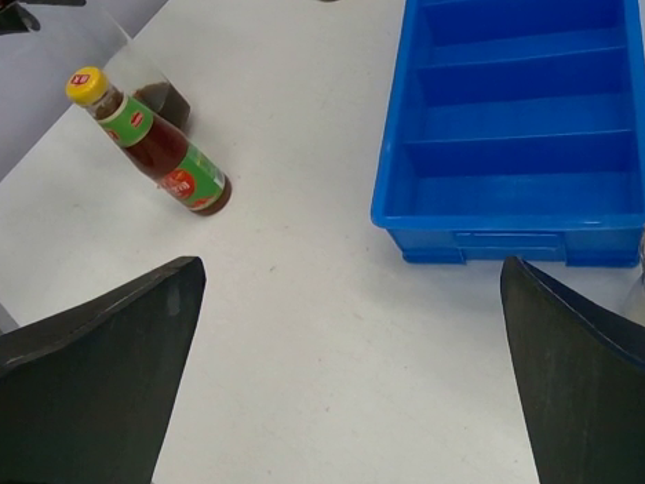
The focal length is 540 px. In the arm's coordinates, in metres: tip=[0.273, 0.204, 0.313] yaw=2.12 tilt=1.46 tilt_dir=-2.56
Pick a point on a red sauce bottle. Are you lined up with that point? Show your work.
Red sauce bottle: at (155, 145)
Spot straight below the gripper: (492, 443)
Offset right in the picture ≈ -0.256 m
Offset up in the picture ≈ 0.240 m
Picture right, in the arm's axes = (cos(yaw), sin(yaw)) = (cos(2.12), sin(2.12)) = (-0.522, 0.853)
Picture up, in the arm's axes = (-sin(yaw), cos(yaw)) = (-0.853, -0.522)
Move = offset right · picture right + offset up · picture up = -0.256 · (-0.522, 0.853) + 0.240 · (-0.853, -0.522) = (-0.071, -0.344) m
Target = tip + move = (0.273, 0.204) + (-0.071, -0.344) = (0.202, -0.140) m
Length of the move = √((-0.071)² + (-0.344)²) = 0.351 m
Lined up (within 0.02 m)? 0.351 ≥ 0.02, so no
